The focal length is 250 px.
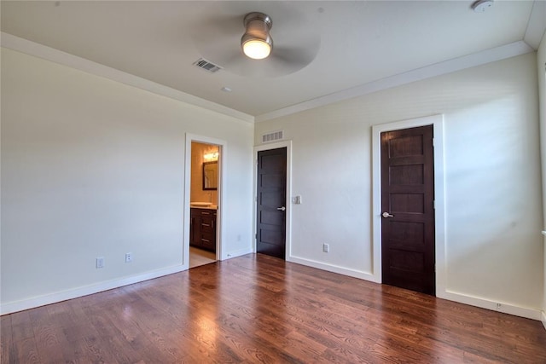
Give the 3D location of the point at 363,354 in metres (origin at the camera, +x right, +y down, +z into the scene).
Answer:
(0.68, 1.31, 1.90)

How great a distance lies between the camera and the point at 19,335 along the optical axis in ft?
6.93

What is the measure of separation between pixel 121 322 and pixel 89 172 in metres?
1.73

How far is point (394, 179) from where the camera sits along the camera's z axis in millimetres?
3281

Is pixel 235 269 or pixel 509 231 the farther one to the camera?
pixel 235 269

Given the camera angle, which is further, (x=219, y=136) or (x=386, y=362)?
(x=219, y=136)

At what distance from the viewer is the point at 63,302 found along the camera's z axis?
2.72m

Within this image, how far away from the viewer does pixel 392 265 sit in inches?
129

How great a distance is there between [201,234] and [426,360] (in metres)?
4.20

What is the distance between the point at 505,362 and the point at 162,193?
3.93 m

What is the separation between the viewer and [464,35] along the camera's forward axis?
2.41 meters

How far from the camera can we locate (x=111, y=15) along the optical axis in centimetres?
216

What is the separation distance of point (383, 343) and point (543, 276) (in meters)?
1.73

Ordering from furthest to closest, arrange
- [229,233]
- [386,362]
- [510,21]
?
[229,233] → [510,21] → [386,362]

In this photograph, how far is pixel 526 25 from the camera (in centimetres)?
225

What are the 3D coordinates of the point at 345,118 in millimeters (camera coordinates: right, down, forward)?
(1094, -960, 3766)

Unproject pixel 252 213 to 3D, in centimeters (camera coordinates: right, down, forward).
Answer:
(-42, 63, 503)

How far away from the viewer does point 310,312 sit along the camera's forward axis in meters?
2.54

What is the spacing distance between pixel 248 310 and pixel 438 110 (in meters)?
3.12

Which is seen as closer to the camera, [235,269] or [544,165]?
[544,165]

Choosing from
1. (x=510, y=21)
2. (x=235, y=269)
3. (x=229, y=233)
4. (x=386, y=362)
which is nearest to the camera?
(x=386, y=362)

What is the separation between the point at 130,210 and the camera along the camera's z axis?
3.30 meters

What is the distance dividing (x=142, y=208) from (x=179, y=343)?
6.48 feet
